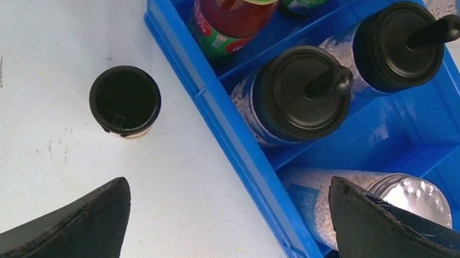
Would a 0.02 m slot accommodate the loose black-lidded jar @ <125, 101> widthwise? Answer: no
